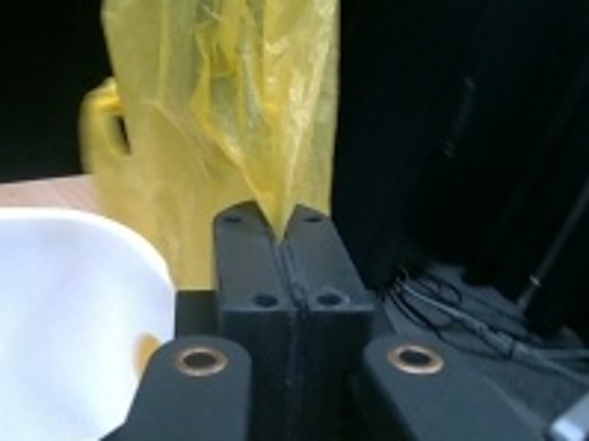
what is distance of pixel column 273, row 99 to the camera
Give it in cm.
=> Roughly 11.4 cm.
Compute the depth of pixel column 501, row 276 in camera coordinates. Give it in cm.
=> Roughly 226.3 cm.
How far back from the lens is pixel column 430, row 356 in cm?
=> Roughly 7.3 cm.
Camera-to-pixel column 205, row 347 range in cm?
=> Roughly 7.2 cm.
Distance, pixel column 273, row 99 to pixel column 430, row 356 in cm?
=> Roughly 5.7 cm.
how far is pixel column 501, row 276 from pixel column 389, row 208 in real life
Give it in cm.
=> Roughly 77.4 cm.
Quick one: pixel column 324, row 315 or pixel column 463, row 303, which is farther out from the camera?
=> Pixel column 463, row 303.
